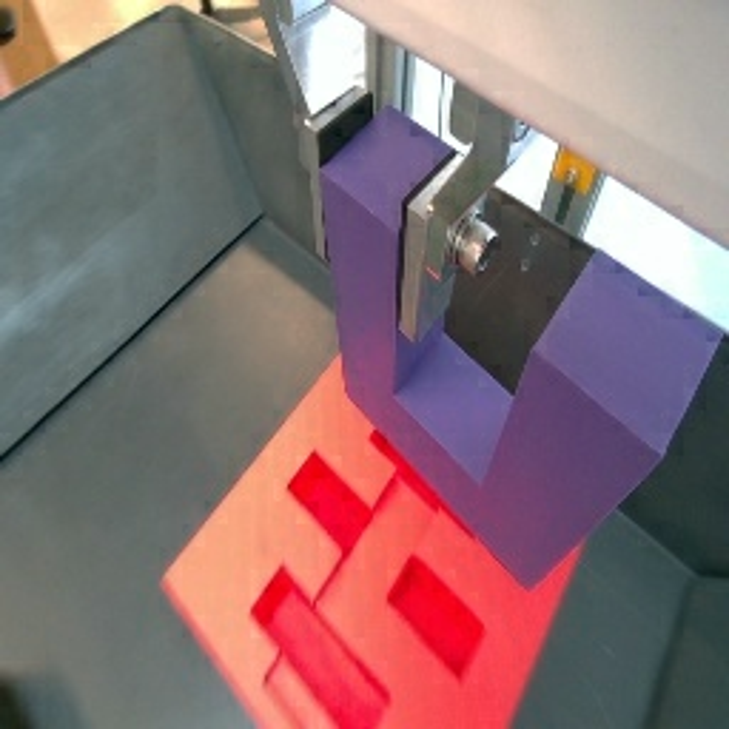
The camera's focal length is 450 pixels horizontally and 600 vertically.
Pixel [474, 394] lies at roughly 17.2 cm from the camera.
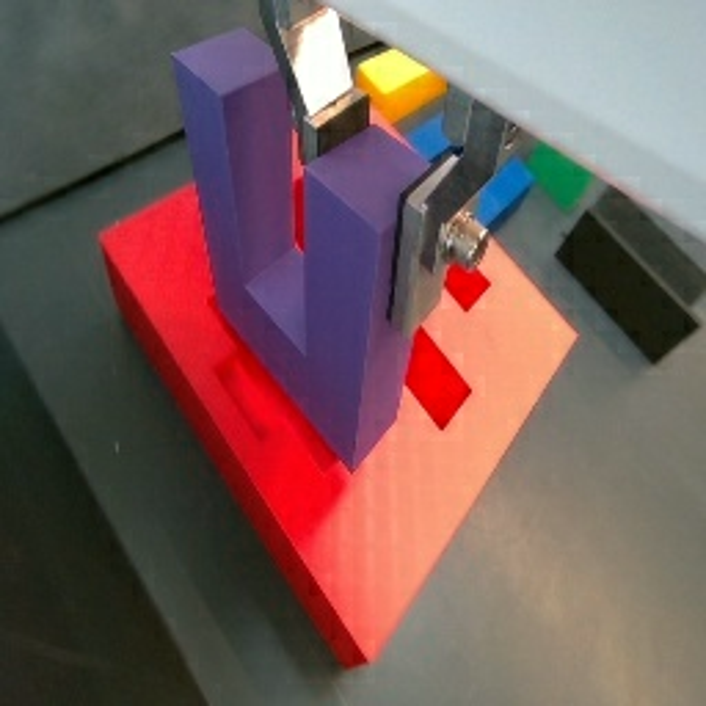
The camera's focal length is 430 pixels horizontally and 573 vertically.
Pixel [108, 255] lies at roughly 24.8 cm from the camera.
